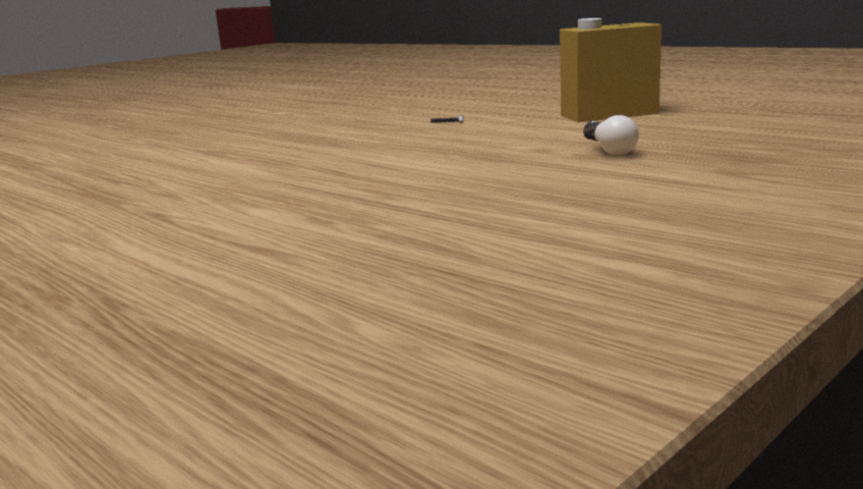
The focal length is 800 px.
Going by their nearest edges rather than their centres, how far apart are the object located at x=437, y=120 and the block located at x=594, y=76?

77 millimeters

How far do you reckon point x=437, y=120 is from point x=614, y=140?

191 millimeters

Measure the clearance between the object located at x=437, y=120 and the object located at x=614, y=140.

143 millimeters

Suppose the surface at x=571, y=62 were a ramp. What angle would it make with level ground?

90°

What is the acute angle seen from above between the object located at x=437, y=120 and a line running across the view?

7°

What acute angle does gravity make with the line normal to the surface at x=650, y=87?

90°

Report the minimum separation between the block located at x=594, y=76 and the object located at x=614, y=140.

93 millimeters

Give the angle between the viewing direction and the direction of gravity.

72°

